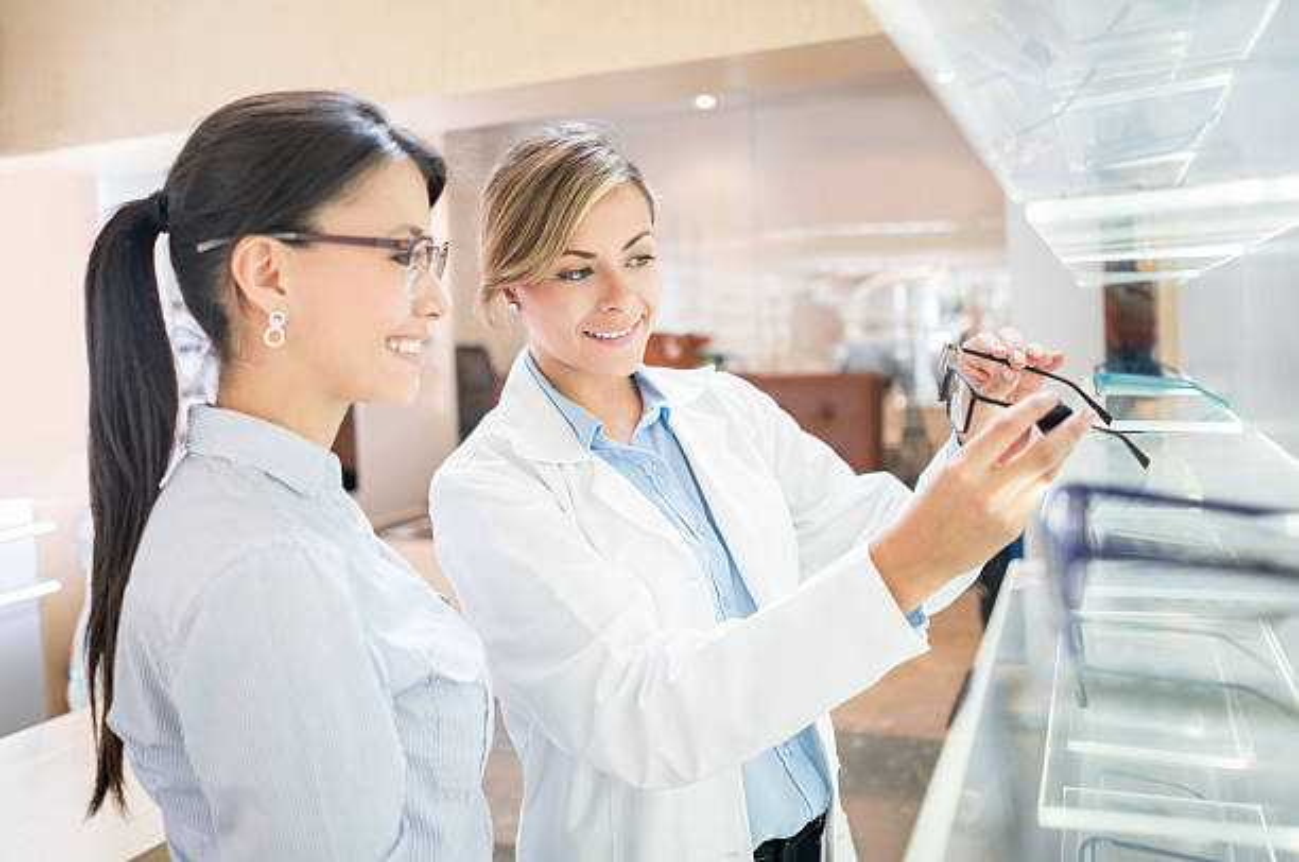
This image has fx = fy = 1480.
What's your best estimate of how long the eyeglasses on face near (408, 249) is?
15.0 centimetres
